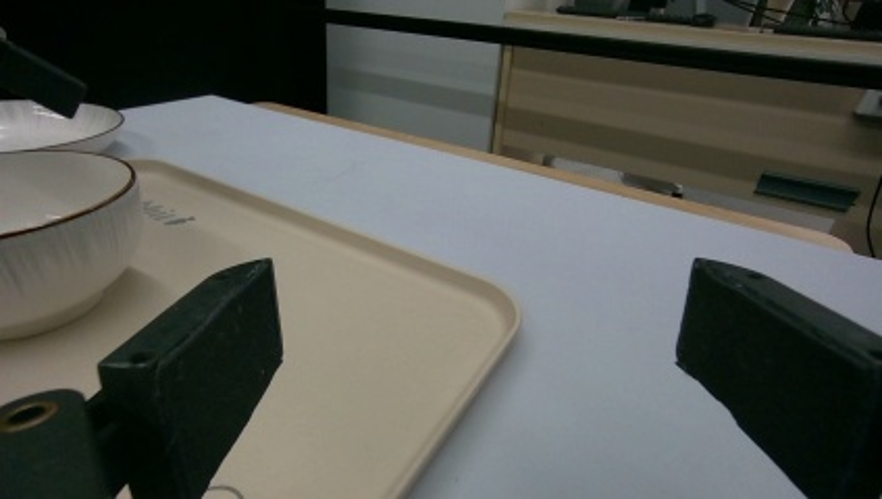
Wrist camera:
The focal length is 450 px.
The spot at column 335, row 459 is 0.0 centimetres above the tabletop.
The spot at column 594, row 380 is 0.0 centimetres above the tabletop.
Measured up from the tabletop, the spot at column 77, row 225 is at 5.9 centimetres.
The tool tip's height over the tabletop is 9.4 centimetres.
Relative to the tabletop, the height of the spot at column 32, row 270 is 4.3 centimetres.
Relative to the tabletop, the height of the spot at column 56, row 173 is 5.4 centimetres.
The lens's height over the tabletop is 15.4 centimetres.
